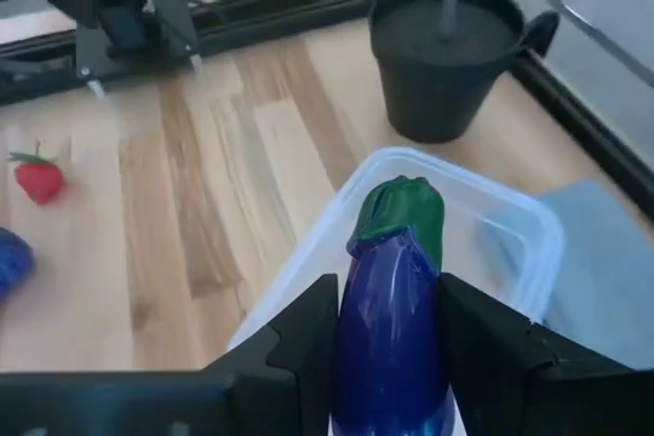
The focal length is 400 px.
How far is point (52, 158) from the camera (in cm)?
36.9
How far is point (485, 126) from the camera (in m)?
0.375
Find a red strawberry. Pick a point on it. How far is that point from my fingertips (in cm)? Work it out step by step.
Where the fingertips would meet: pixel (388, 288), depth: about 10.9 cm
Red strawberry: pixel (36, 173), depth: about 32.7 cm
Ahead = object depth - fingertip depth = 32.7 - 10.9 = 21.8 cm
Right of the fingertips: about -27.4 cm
Down from the fingertips: about -5.8 cm
Straight-line distance = sqrt(ahead^2 + right^2 + down^2) = sqrt(21.8^2 + (-27.4)^2 + (-5.8)^2) = 35.5 cm
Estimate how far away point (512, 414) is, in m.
0.065
